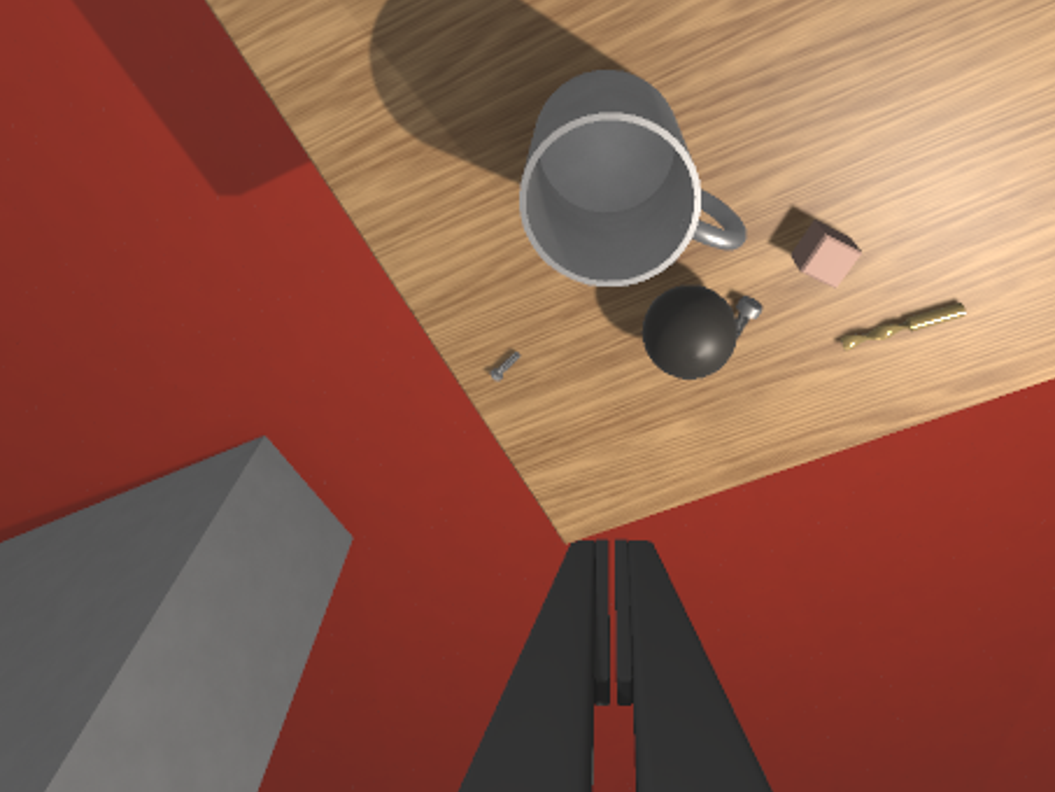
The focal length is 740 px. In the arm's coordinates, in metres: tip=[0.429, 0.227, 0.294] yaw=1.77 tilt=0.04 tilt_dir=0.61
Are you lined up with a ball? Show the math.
Ball: pixel (690, 331)
Spot straight below the gripper: (598, 119)
Error right in the image ≈ 0.049 m
Error up in the image ≈ -0.107 m
Image right, in the arm's axes = (cos(yaw), sin(yaw)) = (cos(1.77), sin(1.77)) = (-0.198, 0.980)
Image up, in the arm's axes = (-sin(yaw), cos(yaw)) = (-0.980, -0.198)
Move = error right × image right + error up × image up = 0.049 × (-0.198, 0.980) + (-0.107) × (-0.980, -0.198) = (0.095, 0.069) m
Target = tip + move = (0.429, 0.227) + (0.095, 0.069) = (0.524, 0.296) m
Distance to move = √(0.095² + 0.069²) = 0.117 m
Lined up (within 0.02 m)? 0.117 ≥ 0.02, so no
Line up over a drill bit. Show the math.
Drill bit: pixel (909, 324)
Spot straight below the gripper: (598, 119)
Error right in the image ≈ 0.194 m
Error up in the image ≈ -0.131 m
Image right, in the arm's axes = (cos(yaw), sin(yaw)) = (cos(1.77), sin(1.77)) = (-0.198, 0.980)
Image up, in the arm's axes = (-sin(yaw), cos(yaw)) = (-0.980, -0.198)
Move = error right × image right + error up × image up = 0.194 × (-0.198, 0.980) + (-0.131) × (-0.980, -0.198) = (0.090, 0.216) m
Target = tip + move = (0.429, 0.227) + (0.090, 0.216) = (0.519, 0.443) m
Distance to move = √(0.090² + 0.216²) = 0.234 m
Lined up to begin with (within 0.02 m)? 0.234 ≥ 0.02, so no
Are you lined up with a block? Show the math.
Block: pixel (825, 255)
Spot straight below the gripper: (598, 119)
Error right in the image ≈ 0.128 m
Error up in the image ≈ -0.074 m
Image right, in the arm's axes = (cos(yaw), sin(yaw)) = (cos(1.77), sin(1.77)) = (-0.198, 0.980)
Image up, in the arm's axes = (-sin(yaw), cos(yaw)) = (-0.980, -0.198)
Move = error right × image right + error up × image up = 0.128 × (-0.198, 0.980) + (-0.074) × (-0.980, -0.198) = (0.047, 0.140) m
Target = tip + move = (0.429, 0.227) + (0.047, 0.140) = (0.476, 0.367) m
Distance to move = √(0.047² + 0.140²) = 0.148 m
Lined up (within 0.02 m)? 0.148 ≥ 0.02, so no
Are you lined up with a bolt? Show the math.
Bolt: pixel (746, 310)
Spot straight below the gripper: (598, 119)
Error right in the image ≈ 0.088 m
Error up in the image ≈ -0.115 m
Image right, in the arm's axes = (cos(yaw), sin(yaw)) = (cos(1.77), sin(1.77)) = (-0.198, 0.980)
Image up, in the arm's axes = (-sin(yaw), cos(yaw)) = (-0.980, -0.198)
Move = error right × image right + error up × image up = 0.088 × (-0.198, 0.980) + (-0.115) × (-0.980, -0.198) = (0.095, 0.109) m
Target = tip + move = (0.429, 0.227) + (0.095, 0.109) = (0.524, 0.336) m
Distance to move = √(0.095² + 0.109²) = 0.145 m
Lined up (within 0.02 m)? 0.145 ≥ 0.02, so no
